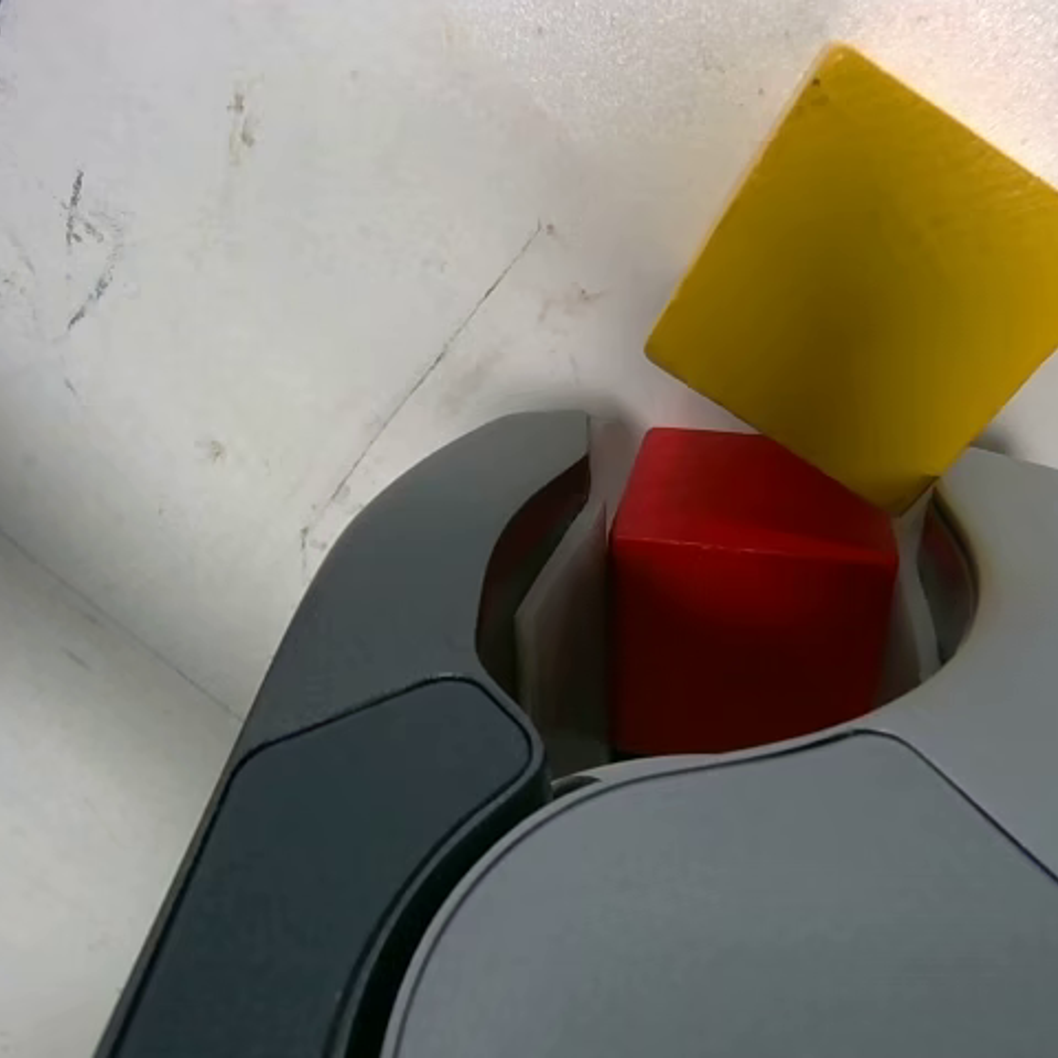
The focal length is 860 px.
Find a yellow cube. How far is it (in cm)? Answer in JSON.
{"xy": [887, 276], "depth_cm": 9.7}
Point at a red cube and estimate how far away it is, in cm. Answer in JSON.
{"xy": [750, 567], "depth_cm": 10.9}
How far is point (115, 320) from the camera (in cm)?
16.2
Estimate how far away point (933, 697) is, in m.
0.07
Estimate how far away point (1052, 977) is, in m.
0.05
